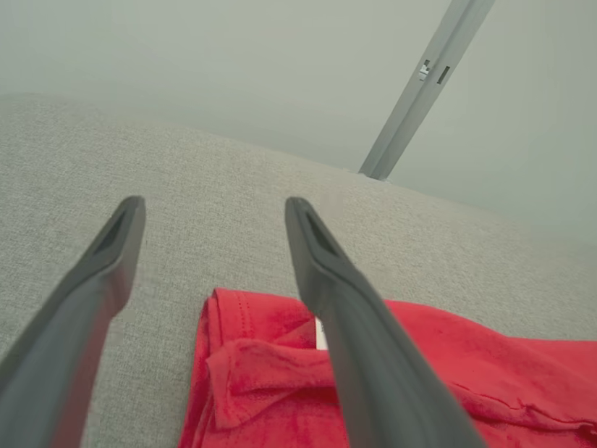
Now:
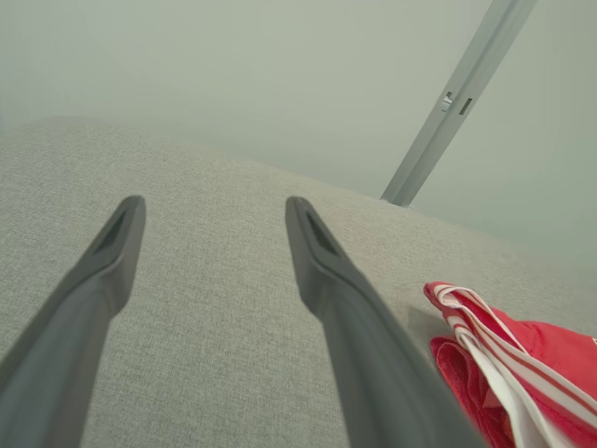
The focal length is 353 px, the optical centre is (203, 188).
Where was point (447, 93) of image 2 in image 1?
[425, 61]
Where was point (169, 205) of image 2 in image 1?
[127, 188]
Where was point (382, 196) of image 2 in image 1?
[361, 167]
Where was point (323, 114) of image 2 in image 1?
[298, 86]
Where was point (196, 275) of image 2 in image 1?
[155, 267]
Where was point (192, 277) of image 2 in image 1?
[150, 269]
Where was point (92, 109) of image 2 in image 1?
[53, 87]
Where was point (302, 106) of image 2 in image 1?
[276, 78]
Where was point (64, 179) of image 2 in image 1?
[6, 163]
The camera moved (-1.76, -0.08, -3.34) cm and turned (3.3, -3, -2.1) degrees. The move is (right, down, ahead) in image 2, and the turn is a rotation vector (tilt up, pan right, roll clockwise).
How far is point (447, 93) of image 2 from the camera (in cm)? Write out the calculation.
Match in image 1: (425, 61)
Lens distortion: small
Corrected for the turn = (425, 61) rotated by (-3.3, 3, 2.1) degrees = (452, 88)
Disparity in x = 452 - 447 = 5 px, too small to triangulate
Depth by eye ≈ 68.6 cm
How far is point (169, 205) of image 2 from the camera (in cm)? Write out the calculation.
Match in image 1: (127, 188)
Lens distortion: small
Corrected for the turn = (127, 188) rotated by (-3.3, 3, 2.1) degrees = (146, 206)
Disparity in x = 146 - 169 = -23 px
Pixels from centre = 146 - 203 = -57 px
Depth = (focal length * move right - pixels from centre * move ahead) / disparity = (353 * (-1.76) - (-57) * (-3.34)) / (-23) = (-621.28 - 190.38) / (-23) = -811.66 / (-23) = 35.3 cm
